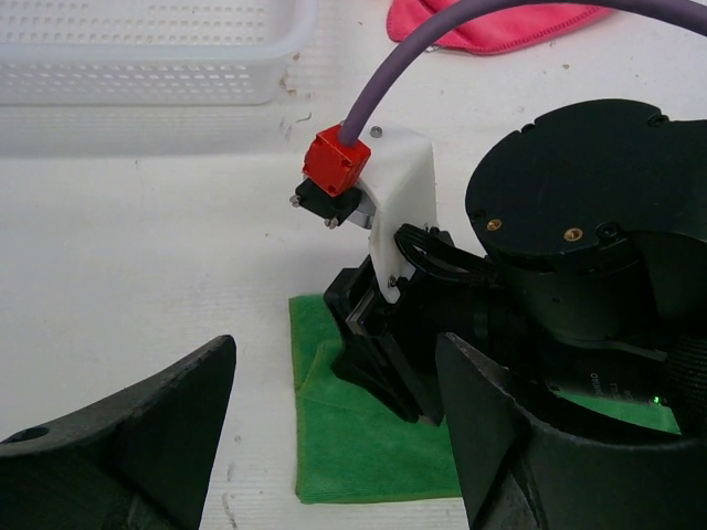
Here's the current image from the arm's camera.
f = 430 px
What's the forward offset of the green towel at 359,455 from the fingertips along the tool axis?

approximately 2.4 centimeters

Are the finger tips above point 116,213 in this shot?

no

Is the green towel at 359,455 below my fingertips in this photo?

yes

